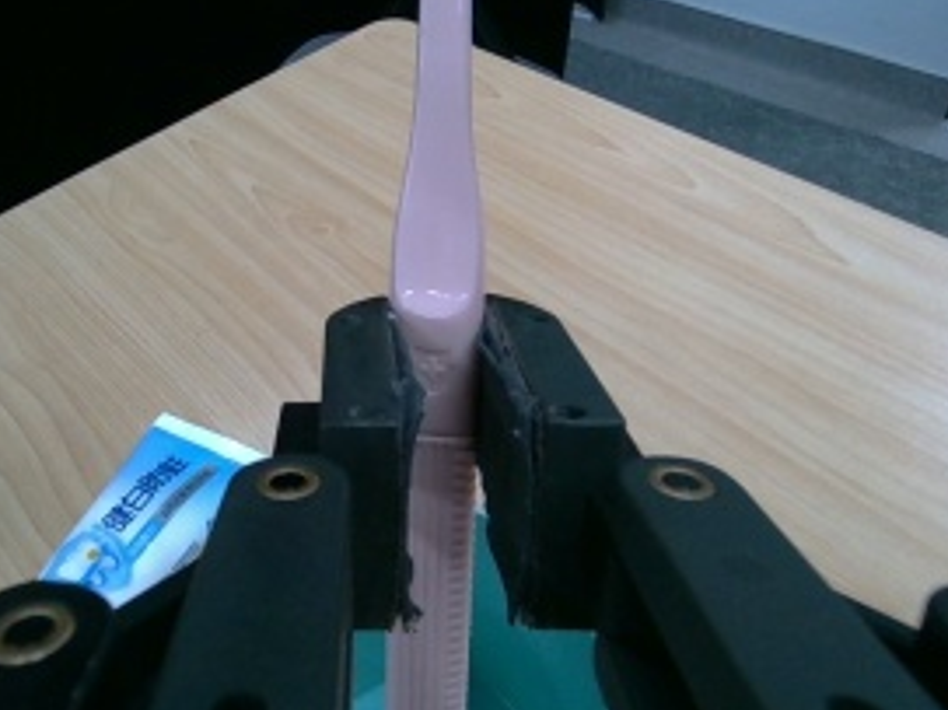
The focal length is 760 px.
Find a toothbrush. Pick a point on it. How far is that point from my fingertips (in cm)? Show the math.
Where the fingertips would meet: pixel (429, 361), depth: about 11.2 cm
Toothbrush: pixel (439, 218), depth: about 9.6 cm
Ahead = object depth - fingertip depth = 9.6 - 11.2 = -1.6 cm
Right of the fingertips: about 0.0 cm
Down from the fingertips: about -1.9 cm
Straight-line distance = sqrt(ahead^2 + right^2 + down^2) = sqrt((-1.6)^2 + 0.0^2 + (-1.9)^2) = 2.5 cm
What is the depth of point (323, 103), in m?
0.510
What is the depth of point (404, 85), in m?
0.513
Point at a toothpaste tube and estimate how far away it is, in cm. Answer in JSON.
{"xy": [138, 536], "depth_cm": 28.1}
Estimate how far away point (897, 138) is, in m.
1.344
